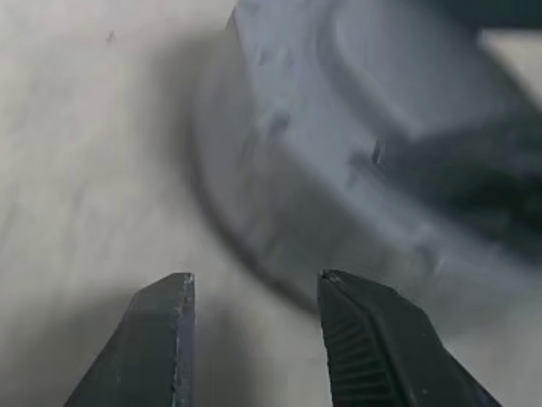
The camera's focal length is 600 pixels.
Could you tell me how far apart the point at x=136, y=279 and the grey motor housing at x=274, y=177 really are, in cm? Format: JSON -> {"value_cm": 3.3}
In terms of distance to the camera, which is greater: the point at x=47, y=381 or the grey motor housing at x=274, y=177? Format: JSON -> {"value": "grey motor housing at x=274, y=177"}
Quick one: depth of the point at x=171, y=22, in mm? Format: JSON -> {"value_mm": 175}
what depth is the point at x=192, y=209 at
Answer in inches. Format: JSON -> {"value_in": 5.2}
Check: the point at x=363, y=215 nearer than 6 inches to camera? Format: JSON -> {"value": true}
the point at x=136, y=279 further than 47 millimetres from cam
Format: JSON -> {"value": true}
